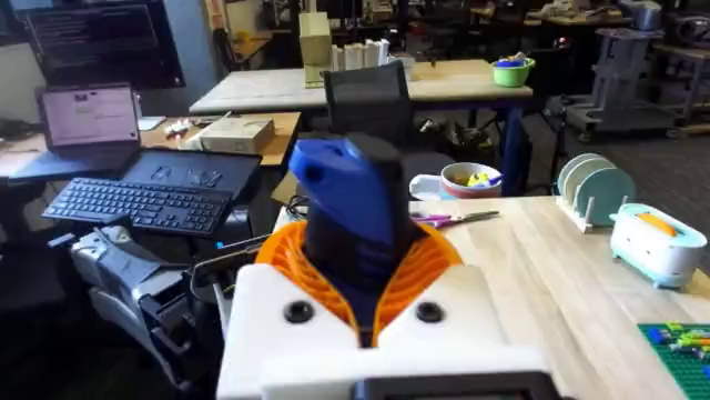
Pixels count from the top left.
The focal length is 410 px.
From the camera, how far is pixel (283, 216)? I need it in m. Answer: 0.87 m
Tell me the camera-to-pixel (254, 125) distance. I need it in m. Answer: 1.23 m
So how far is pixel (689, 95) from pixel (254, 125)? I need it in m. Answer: 3.27 m
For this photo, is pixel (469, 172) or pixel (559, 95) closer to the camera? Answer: pixel (469, 172)
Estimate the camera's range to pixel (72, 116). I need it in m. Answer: 1.24 m
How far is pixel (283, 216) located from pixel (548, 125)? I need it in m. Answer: 2.98 m
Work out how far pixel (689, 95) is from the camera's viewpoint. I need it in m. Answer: 2.96 m
